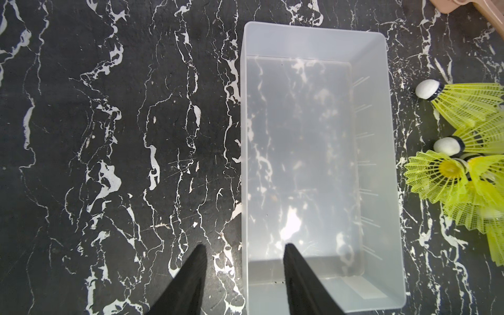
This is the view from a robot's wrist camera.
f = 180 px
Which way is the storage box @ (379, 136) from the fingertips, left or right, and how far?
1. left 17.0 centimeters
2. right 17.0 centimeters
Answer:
2
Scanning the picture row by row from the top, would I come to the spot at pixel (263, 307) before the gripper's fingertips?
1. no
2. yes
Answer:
1
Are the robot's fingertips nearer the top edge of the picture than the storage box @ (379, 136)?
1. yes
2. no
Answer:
2
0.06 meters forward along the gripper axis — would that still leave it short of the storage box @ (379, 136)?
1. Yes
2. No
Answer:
1
